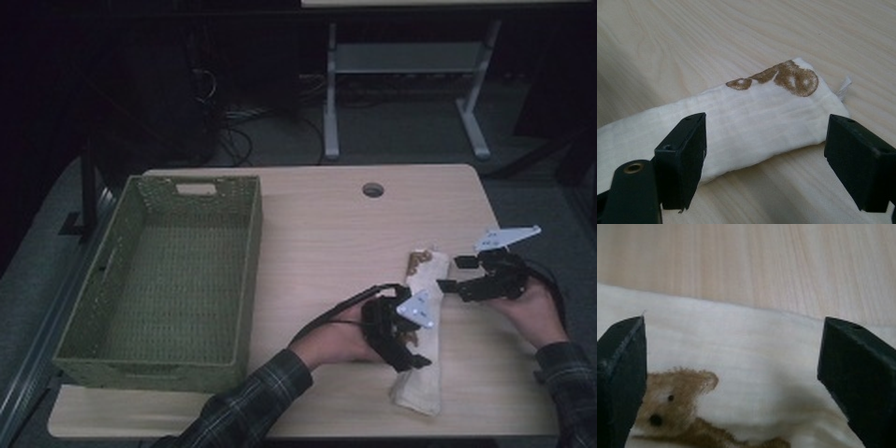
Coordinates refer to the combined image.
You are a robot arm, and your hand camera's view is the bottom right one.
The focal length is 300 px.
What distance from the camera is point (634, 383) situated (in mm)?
84

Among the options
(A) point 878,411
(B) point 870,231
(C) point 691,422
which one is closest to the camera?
(A) point 878,411

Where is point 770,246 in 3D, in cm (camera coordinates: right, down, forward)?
(1.4, -5.3, 17.8)

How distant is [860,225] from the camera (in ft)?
0.620

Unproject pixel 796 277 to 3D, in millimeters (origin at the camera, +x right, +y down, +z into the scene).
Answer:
(28, -33, 171)

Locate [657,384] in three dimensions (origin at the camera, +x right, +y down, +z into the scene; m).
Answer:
(-0.042, 0.023, 0.139)

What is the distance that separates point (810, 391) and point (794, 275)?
6.5 cm

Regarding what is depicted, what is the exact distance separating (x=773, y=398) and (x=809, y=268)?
0.077 meters

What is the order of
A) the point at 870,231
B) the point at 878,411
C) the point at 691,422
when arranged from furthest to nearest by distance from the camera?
the point at 870,231
the point at 691,422
the point at 878,411

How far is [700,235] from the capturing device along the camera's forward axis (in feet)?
0.582

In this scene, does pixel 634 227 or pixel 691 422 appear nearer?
pixel 691 422

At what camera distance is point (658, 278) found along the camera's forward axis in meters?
0.164

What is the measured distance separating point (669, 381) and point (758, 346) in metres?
0.047

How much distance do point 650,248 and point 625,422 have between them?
12.4 centimetres

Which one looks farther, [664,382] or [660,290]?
[660,290]

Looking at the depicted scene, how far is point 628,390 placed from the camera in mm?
79

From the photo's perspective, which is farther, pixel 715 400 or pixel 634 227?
pixel 634 227

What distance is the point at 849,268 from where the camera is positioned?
0.176 metres

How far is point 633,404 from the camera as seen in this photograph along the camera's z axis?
0.083 m

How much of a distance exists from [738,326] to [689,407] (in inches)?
1.87

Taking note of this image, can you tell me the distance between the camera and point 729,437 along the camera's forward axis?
13.5 centimetres

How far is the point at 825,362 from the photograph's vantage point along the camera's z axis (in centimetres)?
10.4
